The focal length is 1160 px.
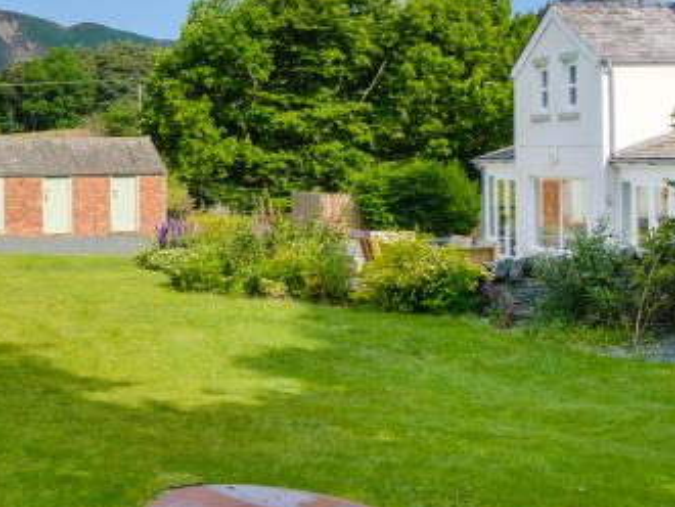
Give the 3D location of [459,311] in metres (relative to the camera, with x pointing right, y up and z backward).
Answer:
(1.90, -0.90, -18.74)

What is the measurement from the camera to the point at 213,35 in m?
46.3

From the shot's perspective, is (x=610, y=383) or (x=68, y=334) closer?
(x=610, y=383)

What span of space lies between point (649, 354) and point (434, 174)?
2467cm

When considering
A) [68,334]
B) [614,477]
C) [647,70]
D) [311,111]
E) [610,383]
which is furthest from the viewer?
[311,111]

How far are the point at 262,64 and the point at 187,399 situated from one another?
36790 mm

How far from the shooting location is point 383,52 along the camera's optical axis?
160ft

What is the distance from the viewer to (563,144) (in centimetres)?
2804

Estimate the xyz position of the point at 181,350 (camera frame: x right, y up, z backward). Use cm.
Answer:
(-197, -122, -1455)

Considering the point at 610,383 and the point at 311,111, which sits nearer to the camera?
the point at 610,383

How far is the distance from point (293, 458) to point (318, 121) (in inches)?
1549

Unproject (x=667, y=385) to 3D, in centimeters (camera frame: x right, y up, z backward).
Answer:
(347, -137, -1285)

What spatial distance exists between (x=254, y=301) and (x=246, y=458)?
1110cm

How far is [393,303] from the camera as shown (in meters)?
18.9

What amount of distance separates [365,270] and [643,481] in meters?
11.5

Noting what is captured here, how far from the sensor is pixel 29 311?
18.0 metres

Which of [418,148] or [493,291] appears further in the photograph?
[418,148]

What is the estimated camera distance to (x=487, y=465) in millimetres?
8691

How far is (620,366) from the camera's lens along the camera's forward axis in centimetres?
1388

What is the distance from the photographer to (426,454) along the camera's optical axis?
8.99 metres

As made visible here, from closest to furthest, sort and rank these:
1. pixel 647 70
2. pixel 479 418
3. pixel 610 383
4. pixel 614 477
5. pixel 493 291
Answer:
1. pixel 614 477
2. pixel 479 418
3. pixel 610 383
4. pixel 493 291
5. pixel 647 70

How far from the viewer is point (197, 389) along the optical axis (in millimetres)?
11889

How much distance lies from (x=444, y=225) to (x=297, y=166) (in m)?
10.4
